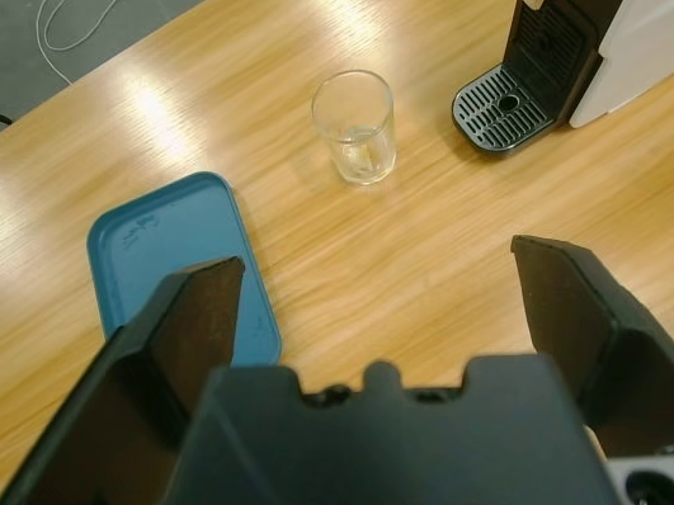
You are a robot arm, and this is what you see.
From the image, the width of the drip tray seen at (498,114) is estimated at 7.5 centimetres.
